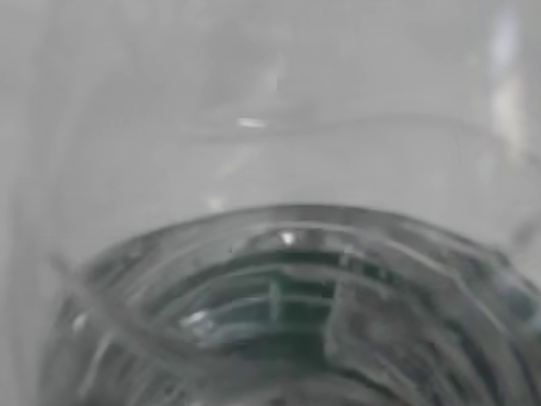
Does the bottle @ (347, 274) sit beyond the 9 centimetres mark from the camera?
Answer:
Yes
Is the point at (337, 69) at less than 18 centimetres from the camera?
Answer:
No
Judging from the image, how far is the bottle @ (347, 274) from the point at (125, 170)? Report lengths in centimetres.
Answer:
10.9 centimetres
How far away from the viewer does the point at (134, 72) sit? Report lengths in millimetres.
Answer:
317 millimetres
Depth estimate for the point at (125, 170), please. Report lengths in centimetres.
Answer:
26.1 centimetres
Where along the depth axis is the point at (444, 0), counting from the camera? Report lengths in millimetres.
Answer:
389 millimetres
